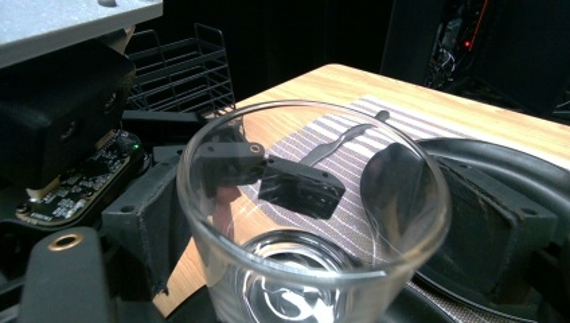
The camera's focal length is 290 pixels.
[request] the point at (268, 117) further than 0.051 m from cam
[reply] yes
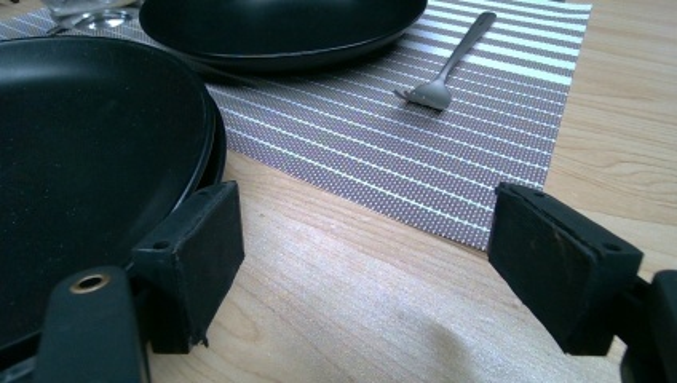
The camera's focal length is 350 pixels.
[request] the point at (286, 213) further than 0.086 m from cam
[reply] yes
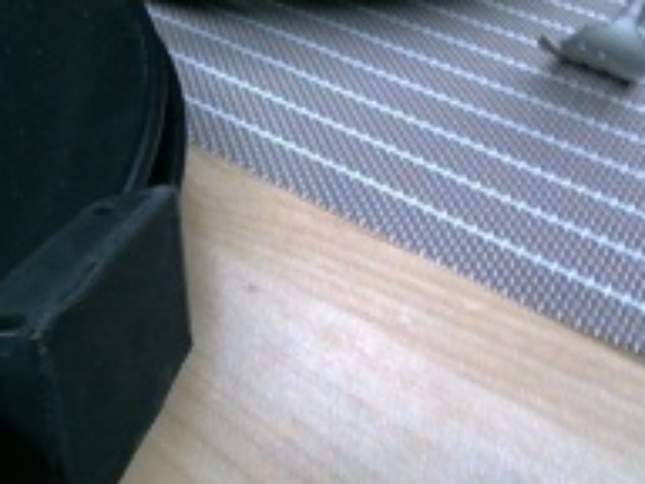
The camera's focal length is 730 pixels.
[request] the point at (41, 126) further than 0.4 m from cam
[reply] no
